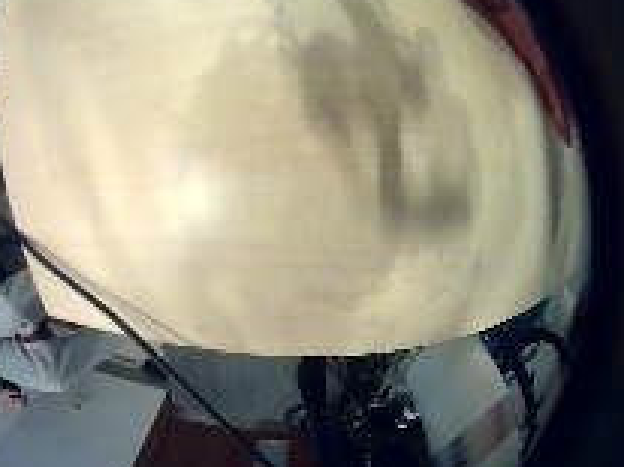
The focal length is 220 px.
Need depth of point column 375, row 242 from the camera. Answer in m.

0.15 m.

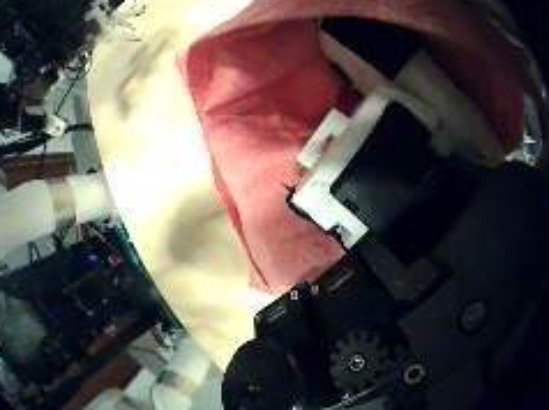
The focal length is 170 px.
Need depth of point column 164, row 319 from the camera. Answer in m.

0.37 m.

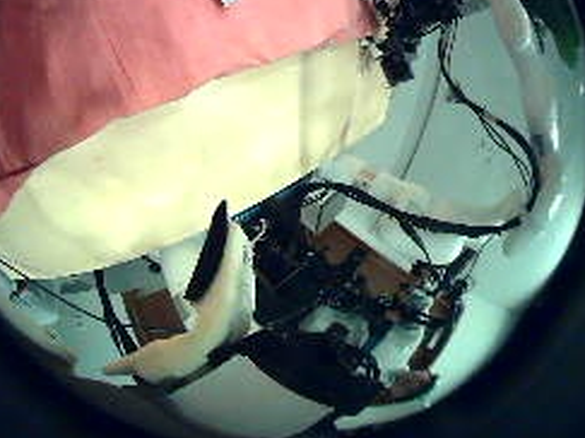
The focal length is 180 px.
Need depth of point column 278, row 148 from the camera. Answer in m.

0.29 m.

